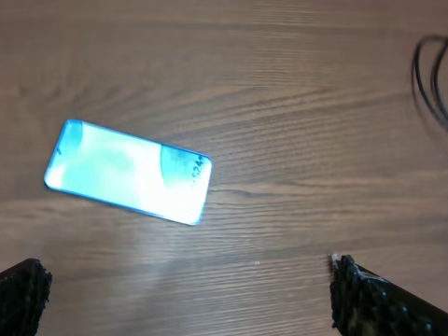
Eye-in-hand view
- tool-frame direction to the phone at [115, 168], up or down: down
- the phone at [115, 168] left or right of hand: left
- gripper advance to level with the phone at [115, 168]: 20.2 centimeters
